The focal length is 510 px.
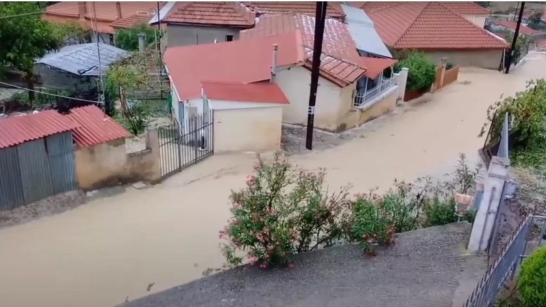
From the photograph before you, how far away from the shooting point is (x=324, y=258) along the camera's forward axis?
24.2ft

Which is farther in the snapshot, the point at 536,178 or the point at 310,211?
the point at 536,178

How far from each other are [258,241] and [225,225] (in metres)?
3.03

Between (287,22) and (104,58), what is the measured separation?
771 cm

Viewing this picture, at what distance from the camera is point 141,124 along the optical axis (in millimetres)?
15641

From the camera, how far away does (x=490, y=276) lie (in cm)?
474

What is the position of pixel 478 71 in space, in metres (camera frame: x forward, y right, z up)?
(26.08, 10.45, 4.16)

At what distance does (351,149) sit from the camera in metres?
14.8

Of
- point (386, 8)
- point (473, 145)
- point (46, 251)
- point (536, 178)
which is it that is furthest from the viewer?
point (386, 8)

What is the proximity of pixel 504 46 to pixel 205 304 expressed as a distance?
24.4 m

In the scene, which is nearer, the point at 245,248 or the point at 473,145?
the point at 245,248

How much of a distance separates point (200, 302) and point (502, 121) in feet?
32.0

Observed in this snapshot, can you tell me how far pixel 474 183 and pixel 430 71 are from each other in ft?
35.1

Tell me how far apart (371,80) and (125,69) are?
28.6 feet

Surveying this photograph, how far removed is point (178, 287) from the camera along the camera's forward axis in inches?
285

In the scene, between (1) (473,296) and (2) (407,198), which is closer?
(1) (473,296)

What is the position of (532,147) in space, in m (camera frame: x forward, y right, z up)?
(12.61, 6.37, 0.14)

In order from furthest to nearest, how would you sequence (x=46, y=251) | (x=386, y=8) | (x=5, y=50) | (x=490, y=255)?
(x=386, y=8), (x=5, y=50), (x=46, y=251), (x=490, y=255)

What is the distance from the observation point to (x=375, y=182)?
12180 mm

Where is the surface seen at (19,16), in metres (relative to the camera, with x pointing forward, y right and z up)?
(16.19, -7.97, 4.33)

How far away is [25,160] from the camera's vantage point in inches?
387

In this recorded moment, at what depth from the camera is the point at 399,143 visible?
15.3m

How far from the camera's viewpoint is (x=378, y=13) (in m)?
30.6
